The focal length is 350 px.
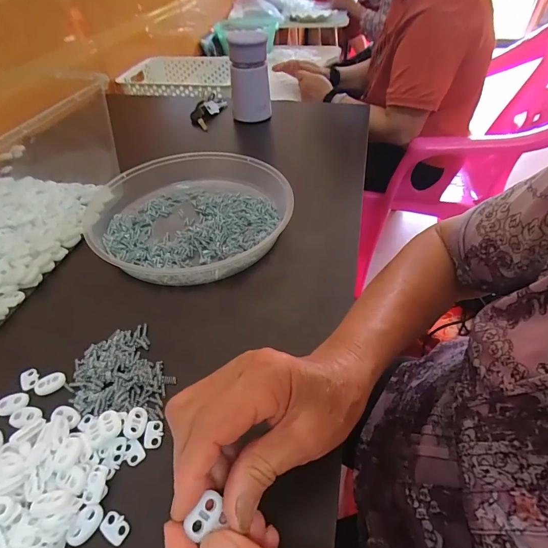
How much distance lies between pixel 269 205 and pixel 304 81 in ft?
2.385

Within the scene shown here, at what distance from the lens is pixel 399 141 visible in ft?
2.884

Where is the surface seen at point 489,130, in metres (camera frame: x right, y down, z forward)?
(0.724, -0.482, 1.176)

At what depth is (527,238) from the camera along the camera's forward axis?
24.0 cm

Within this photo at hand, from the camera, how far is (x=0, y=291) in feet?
1.161

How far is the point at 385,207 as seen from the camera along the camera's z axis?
3.527ft

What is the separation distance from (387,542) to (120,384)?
272 millimetres

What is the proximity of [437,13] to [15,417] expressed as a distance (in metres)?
0.944

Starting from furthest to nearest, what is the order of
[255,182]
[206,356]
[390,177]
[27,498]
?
[390,177], [255,182], [206,356], [27,498]

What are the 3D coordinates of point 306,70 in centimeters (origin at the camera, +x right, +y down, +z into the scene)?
(9.3, -58.8, 101.2)

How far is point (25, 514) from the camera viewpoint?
215mm

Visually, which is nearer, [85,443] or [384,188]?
[85,443]

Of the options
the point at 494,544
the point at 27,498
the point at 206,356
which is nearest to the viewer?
the point at 494,544

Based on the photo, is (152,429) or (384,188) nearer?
(152,429)

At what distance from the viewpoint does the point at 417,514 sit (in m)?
0.260

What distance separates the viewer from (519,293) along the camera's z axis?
231mm

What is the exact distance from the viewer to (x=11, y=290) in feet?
1.167

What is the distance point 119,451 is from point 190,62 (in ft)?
3.475

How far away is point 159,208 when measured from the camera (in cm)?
46.1

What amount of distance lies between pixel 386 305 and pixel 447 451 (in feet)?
0.404

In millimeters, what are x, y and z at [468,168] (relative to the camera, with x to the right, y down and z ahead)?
(590, -320, 1063)

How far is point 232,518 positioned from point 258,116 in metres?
0.639

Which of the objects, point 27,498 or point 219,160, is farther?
point 219,160
